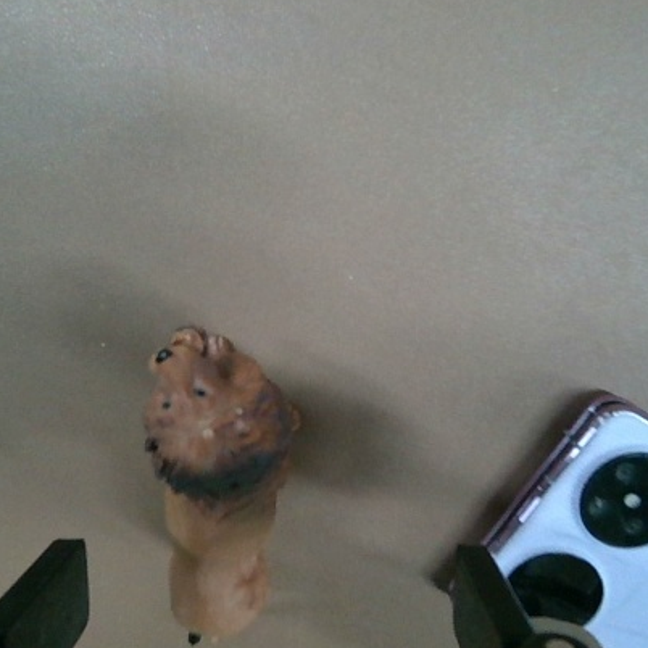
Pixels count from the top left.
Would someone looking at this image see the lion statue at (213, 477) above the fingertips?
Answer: Yep.
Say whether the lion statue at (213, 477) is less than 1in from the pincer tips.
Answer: Nope.
